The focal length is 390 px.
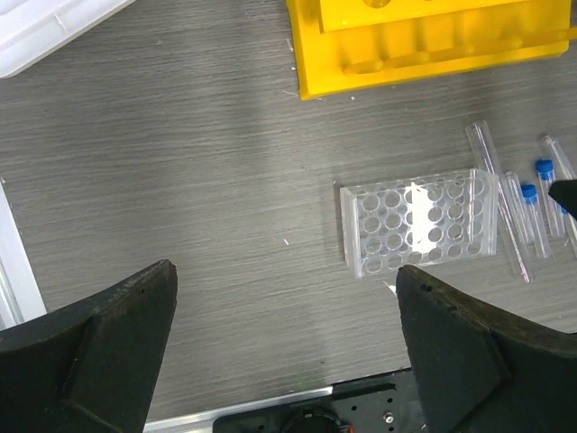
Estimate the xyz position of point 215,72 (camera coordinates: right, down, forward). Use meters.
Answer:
(-0.058, -0.114, 0.309)

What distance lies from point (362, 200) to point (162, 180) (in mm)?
176

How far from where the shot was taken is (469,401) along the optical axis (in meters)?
0.086

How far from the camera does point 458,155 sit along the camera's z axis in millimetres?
357

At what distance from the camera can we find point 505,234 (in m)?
0.389

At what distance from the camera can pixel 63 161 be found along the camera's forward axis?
312 millimetres

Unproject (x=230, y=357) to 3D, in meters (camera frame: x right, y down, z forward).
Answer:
(-0.058, 0.140, 0.386)

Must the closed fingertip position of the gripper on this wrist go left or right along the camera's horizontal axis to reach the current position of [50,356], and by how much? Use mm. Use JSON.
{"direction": "left", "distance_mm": 42}

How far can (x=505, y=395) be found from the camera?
0.072 m

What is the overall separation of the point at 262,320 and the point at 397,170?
19.1 cm

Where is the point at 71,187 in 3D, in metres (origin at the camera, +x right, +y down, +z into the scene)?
(-0.177, -0.024, 0.319)

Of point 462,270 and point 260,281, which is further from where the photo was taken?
point 462,270

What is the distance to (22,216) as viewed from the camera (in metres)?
0.320

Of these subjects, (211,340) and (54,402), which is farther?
(211,340)

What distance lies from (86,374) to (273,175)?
267 mm

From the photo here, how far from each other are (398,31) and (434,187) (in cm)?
14.0

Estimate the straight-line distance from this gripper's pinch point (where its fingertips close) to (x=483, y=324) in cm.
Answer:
7.9

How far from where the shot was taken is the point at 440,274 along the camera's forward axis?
393 mm

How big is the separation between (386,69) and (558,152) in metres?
0.198

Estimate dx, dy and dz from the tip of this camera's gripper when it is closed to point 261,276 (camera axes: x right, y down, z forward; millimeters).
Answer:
(-24, 37, 216)

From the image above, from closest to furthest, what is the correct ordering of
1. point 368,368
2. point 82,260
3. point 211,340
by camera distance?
1. point 82,260
2. point 211,340
3. point 368,368

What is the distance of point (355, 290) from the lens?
1.259 feet

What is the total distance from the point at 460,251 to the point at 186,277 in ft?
0.861

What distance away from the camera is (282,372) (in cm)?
40.0

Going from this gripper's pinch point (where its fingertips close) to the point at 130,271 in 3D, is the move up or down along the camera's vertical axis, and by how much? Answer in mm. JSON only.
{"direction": "down", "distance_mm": 30}

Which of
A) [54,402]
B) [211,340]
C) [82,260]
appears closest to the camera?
[54,402]

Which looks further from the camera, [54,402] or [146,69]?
[146,69]
